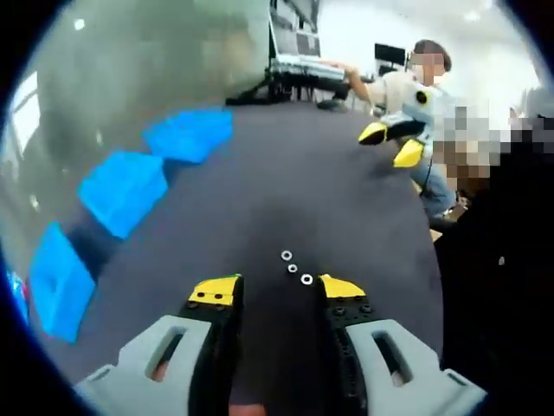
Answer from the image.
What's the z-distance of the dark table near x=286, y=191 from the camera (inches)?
9.3 in
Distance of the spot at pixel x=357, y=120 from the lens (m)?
0.476 m
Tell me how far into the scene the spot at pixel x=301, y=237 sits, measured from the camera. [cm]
18.4 cm
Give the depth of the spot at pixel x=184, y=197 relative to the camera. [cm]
22.4 cm
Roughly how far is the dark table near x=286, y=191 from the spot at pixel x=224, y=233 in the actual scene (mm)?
95 mm
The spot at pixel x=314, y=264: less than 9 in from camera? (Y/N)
Y
